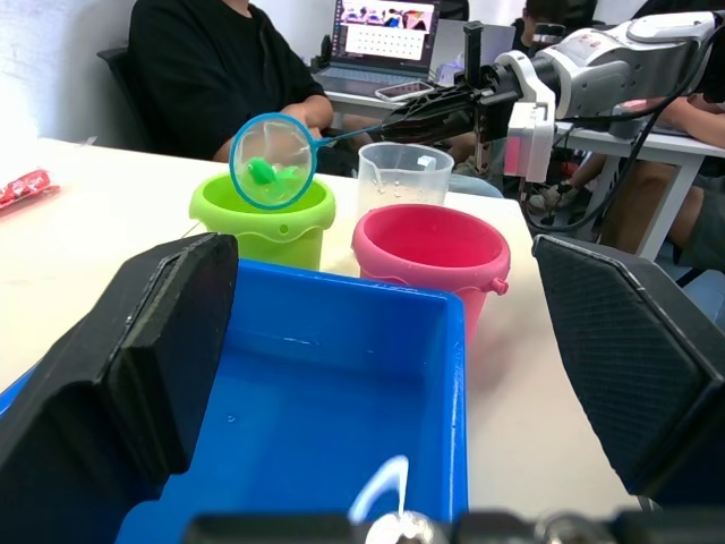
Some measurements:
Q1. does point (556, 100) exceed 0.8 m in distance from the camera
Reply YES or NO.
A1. NO

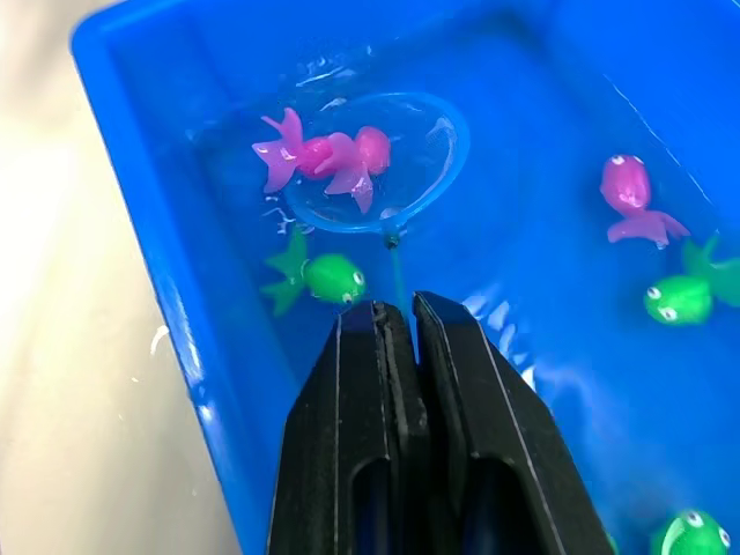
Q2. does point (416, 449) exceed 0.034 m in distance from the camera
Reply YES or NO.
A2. YES

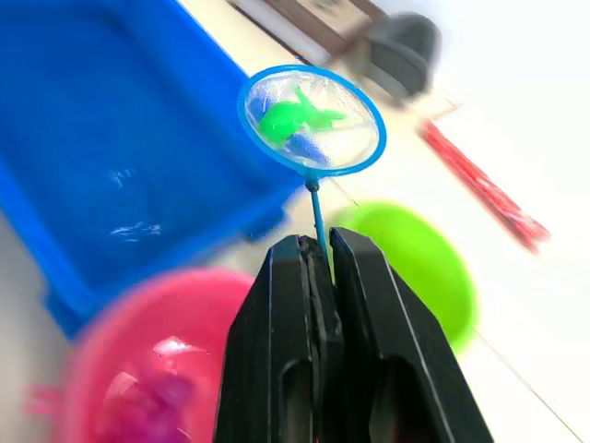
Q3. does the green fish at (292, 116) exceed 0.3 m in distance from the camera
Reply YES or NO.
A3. NO

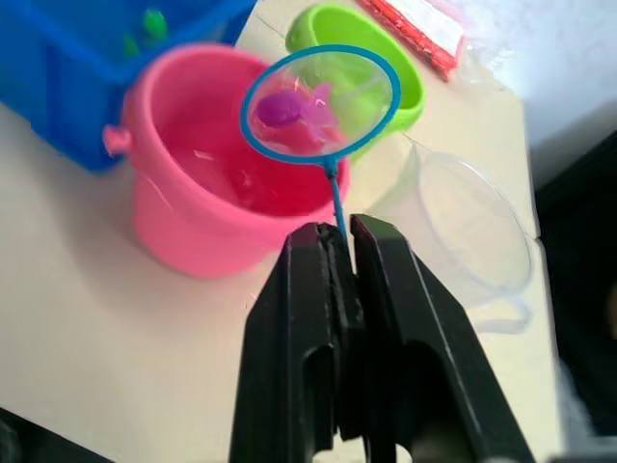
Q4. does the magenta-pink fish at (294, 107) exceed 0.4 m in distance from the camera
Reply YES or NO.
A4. NO

